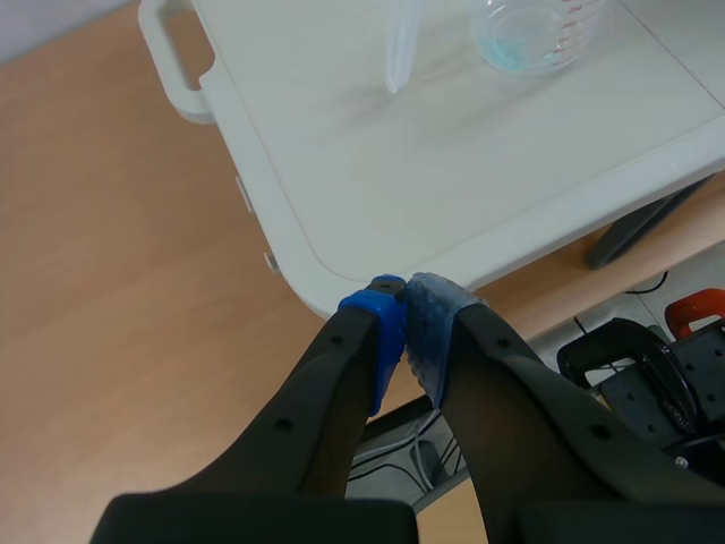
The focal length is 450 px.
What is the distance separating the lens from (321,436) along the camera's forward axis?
6.7cm

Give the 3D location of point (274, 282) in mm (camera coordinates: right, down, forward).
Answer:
(-105, 3, 511)

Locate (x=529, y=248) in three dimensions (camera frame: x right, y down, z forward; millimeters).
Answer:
(91, -18, 248)

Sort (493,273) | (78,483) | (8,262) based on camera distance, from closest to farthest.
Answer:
(493,273) → (78,483) → (8,262)

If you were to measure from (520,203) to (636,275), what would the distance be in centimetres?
27.4

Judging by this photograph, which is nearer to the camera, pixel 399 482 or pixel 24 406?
pixel 24 406

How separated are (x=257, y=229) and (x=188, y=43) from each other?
23.0 cm

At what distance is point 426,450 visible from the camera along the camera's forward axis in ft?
3.487

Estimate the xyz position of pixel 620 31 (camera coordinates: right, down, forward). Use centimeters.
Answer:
(16.3, -16.0, 28.2)

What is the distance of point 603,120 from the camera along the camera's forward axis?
266 millimetres

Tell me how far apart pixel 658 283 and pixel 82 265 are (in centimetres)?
125.0

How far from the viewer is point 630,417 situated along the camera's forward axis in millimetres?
396

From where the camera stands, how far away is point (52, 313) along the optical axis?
21.31 inches

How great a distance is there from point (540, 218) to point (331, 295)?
0.127 meters

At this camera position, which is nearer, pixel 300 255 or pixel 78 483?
pixel 300 255

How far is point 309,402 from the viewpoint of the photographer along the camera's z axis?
0.241 feet

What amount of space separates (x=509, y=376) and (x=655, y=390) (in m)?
0.405

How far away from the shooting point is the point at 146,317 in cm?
52.4

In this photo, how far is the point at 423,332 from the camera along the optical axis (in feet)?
0.388

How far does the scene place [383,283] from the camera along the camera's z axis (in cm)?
12.5

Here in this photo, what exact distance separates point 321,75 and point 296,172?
77 mm

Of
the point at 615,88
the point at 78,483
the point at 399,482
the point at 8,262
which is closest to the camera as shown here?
the point at 615,88

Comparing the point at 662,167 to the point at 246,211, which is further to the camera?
the point at 246,211
